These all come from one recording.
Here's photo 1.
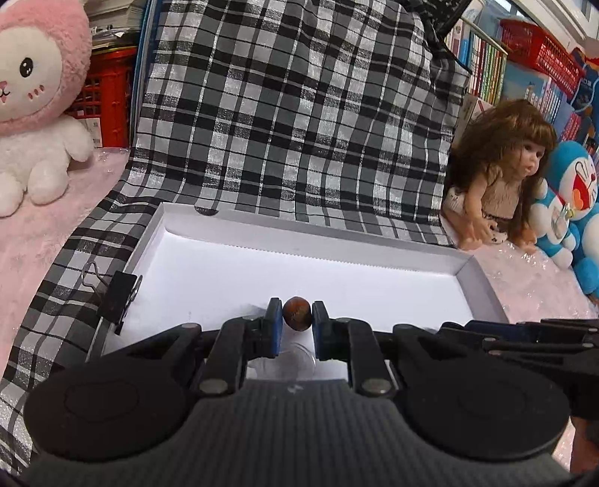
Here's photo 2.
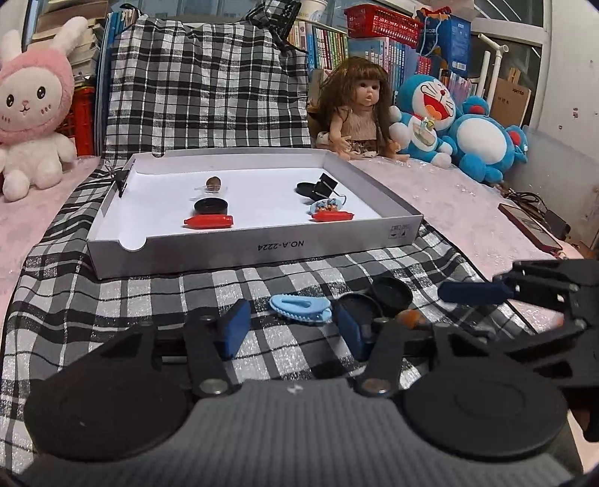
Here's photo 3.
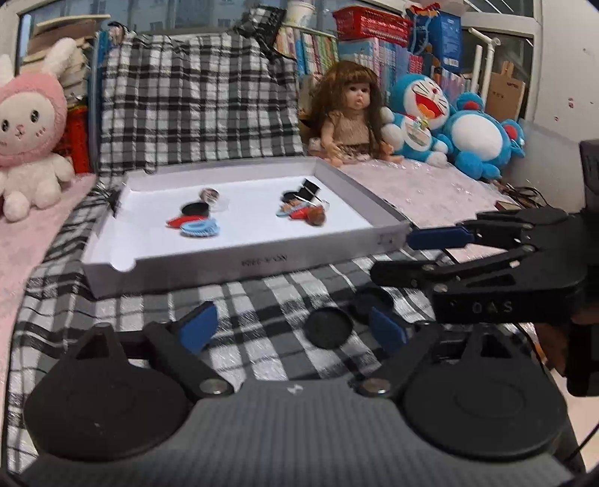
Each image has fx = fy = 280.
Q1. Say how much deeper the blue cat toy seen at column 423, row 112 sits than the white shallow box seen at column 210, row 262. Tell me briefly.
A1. Something like 37.2 cm.

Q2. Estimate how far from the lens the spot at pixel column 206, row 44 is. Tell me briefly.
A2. 42.9 cm from the camera.

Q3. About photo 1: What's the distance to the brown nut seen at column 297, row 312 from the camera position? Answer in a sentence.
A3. The depth is 14.9 cm.

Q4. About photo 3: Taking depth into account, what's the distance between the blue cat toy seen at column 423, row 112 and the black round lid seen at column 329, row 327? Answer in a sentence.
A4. I get 60.9 cm.

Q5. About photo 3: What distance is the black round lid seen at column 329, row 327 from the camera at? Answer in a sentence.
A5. The camera is 18.0 cm from the black round lid seen at column 329, row 327.

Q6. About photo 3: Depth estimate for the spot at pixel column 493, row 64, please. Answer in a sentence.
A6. I'd estimate 61.7 cm.

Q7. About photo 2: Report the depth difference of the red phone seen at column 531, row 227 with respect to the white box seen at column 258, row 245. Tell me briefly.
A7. 18.0 cm.

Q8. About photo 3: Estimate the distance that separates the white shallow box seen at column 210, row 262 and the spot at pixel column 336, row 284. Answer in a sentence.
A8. My estimate is 10.2 cm.

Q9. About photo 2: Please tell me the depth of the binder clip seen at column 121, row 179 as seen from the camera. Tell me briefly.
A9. Looks like 25.1 cm.

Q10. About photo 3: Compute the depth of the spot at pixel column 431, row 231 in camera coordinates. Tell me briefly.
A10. Maybe 20.1 cm.

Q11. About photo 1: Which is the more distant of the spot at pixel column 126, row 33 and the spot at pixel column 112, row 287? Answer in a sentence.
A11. My answer is the spot at pixel column 126, row 33.

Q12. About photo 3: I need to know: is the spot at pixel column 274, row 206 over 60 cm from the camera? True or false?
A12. False

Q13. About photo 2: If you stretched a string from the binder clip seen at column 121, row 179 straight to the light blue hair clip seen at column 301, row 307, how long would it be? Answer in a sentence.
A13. That's roughly 23.1 cm.

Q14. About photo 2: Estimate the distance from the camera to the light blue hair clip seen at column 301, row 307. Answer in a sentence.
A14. That's 17.2 cm.

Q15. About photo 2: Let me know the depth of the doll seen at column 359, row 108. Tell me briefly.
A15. Maybe 53.0 cm.

